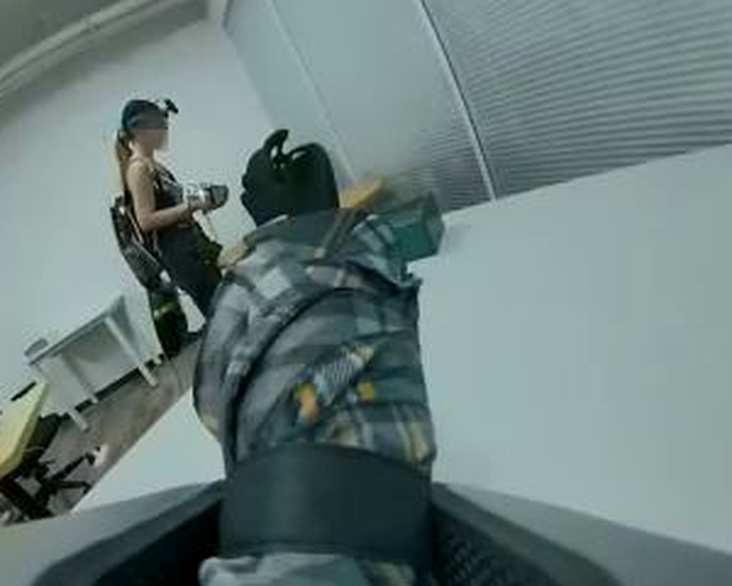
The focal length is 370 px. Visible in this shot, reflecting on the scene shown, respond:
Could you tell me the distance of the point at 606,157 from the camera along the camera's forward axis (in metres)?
0.88

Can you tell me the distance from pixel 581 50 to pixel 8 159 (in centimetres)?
363.7

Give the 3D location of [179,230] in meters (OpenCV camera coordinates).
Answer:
(-0.837, -0.282, 1.529)

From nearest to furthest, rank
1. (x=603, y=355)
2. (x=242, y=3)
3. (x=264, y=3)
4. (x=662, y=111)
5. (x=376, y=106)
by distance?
1. (x=603, y=355)
2. (x=662, y=111)
3. (x=376, y=106)
4. (x=264, y=3)
5. (x=242, y=3)

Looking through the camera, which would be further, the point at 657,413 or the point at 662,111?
the point at 662,111

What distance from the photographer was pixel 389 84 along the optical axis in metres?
1.45

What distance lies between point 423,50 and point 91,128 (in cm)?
266.3

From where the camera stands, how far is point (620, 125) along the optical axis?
2.610ft

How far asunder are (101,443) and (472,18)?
301.2 cm

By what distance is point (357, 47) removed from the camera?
145.9cm

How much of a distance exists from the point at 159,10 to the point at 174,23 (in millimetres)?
274

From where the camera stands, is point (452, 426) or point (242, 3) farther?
point (242, 3)

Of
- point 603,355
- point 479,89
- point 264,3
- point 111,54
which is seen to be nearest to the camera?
point 603,355

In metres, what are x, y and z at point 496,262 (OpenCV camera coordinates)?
(0.181, -0.042, 0.502)

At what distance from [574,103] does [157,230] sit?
161.4cm

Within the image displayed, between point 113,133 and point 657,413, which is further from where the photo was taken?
point 113,133

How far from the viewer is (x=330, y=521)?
0.254 feet

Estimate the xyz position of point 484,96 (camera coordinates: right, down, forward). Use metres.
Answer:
(0.393, -0.638, 1.106)

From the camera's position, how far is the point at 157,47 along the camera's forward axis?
7.851 ft

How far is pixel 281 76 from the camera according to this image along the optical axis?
2.21 metres

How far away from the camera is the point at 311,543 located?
74mm

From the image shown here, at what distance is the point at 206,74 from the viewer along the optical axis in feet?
8.53

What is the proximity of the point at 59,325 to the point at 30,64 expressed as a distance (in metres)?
2.04
